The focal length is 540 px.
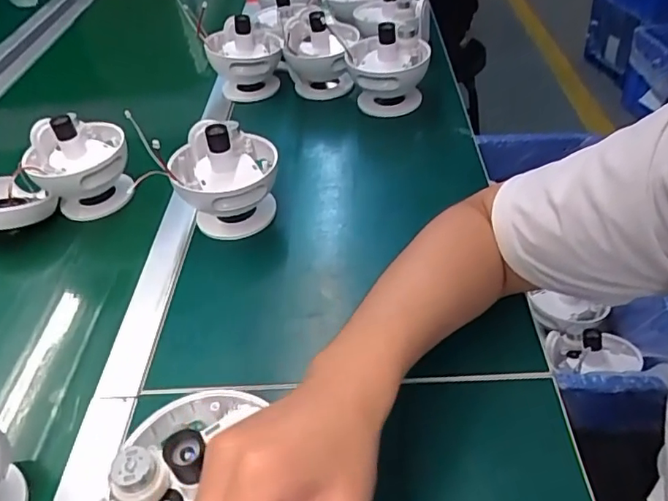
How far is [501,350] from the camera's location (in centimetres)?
45.6

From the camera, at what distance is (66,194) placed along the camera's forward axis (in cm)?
64.5

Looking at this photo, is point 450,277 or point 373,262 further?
point 373,262

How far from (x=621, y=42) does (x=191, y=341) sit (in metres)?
2.220

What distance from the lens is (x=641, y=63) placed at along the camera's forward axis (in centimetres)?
180.8

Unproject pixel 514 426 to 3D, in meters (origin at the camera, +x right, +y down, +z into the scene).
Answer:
(0.141, 0.138, 0.427)

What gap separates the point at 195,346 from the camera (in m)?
0.483

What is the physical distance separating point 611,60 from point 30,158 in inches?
87.26

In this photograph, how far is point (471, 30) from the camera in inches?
57.65

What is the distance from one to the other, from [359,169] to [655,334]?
0.437 m

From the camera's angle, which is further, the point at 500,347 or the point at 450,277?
the point at 500,347

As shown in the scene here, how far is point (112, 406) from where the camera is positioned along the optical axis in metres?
0.468

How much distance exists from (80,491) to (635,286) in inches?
17.68

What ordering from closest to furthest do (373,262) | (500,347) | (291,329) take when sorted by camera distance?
(500,347)
(291,329)
(373,262)

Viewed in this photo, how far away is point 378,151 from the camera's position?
2.388ft

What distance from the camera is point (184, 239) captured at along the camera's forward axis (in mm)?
613

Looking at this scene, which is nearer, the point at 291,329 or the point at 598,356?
the point at 291,329

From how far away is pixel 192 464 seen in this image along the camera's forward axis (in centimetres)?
30.8

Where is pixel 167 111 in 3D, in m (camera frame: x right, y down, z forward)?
(-0.268, -0.224, 0.875)

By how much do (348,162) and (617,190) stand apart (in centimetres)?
40.1

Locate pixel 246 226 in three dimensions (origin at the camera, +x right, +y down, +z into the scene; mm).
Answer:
(-99, -27, 619)

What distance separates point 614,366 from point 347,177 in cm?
43.9

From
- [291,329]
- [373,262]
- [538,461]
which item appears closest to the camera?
[538,461]
